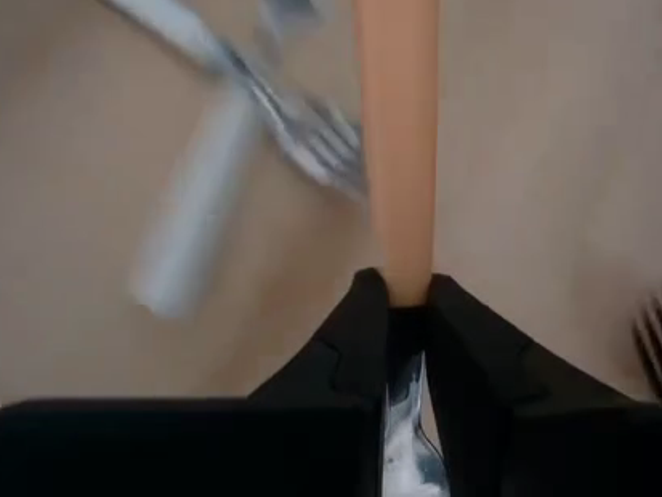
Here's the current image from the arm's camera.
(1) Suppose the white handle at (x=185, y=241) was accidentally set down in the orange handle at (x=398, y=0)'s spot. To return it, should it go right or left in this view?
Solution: Left
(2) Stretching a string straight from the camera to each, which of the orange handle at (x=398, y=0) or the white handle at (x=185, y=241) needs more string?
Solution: The white handle
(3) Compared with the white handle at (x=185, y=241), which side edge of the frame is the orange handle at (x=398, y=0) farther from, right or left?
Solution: Left
